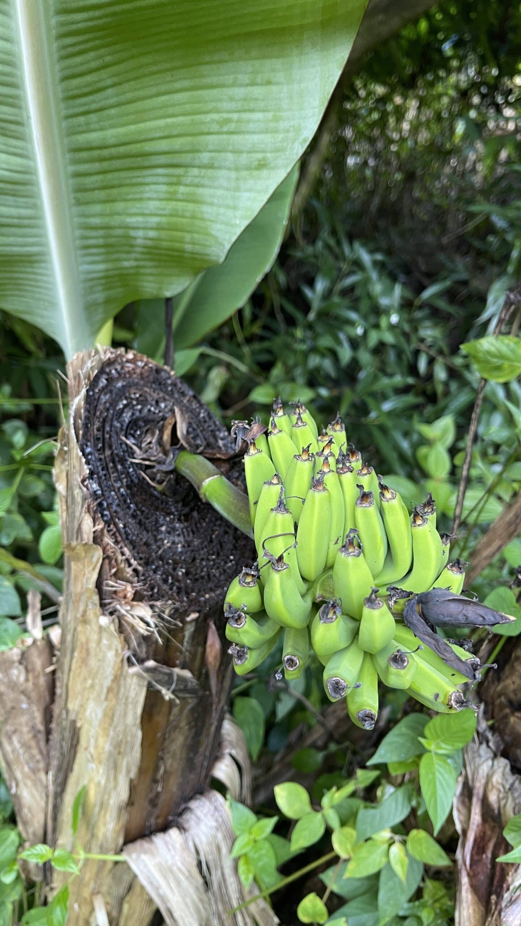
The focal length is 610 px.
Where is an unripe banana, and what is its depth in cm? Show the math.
Location: (335, 511)
Edge pixels: (330, 568), (331, 455)
Apparent size = √((331 − 330)² + (568 − 455)²) = 113 px
True size ≈ 9.2 cm
Distance from the camera = focal length × true size / apparent size = 610 × 9.2 / 113 = 49.7 cm
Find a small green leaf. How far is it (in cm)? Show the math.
Location: (437, 787)
Edge pixels: (434, 753), (435, 834)
Apparent size = √((435 − 434)² + (834 − 753)²) = 81 px
True size ≈ 8.0 cm
Distance from the camera = focal length × true size / apparent size = 610 × 8.0 / 81 = 60.2 cm
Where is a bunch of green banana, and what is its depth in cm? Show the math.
Location: (341, 573)
Edge pixels: (274, 401), (433, 709)
Apparent size = √((433 − 274)² + (709 − 401)²) = 347 px
True size ≈ 27.1 cm
Distance from the camera = focal length × true size / apparent size = 610 × 27.1 / 347 = 47.6 cm
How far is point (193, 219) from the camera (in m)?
0.661
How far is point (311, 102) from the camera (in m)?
0.604
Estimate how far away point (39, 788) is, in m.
0.767
